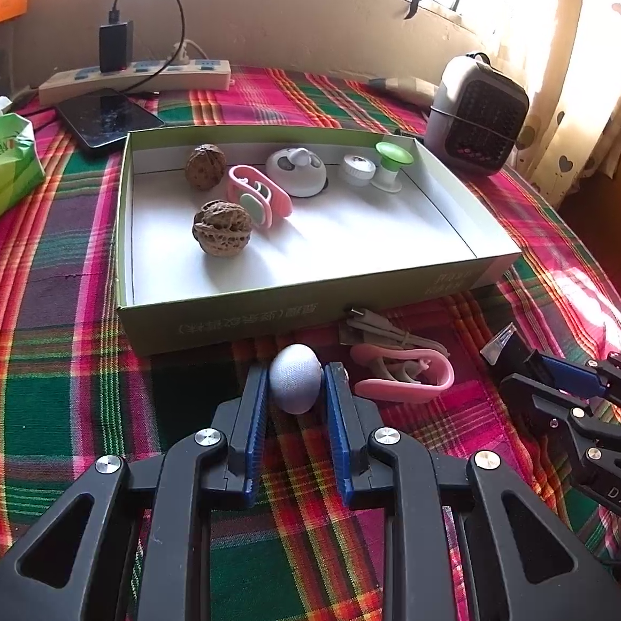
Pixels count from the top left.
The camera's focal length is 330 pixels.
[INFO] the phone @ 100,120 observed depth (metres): 0.236
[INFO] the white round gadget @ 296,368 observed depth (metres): 0.113
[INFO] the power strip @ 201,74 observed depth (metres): 0.320
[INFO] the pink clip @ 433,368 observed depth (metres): 0.142
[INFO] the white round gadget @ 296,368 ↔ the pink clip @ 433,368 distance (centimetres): 7.2
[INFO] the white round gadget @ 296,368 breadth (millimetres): 18
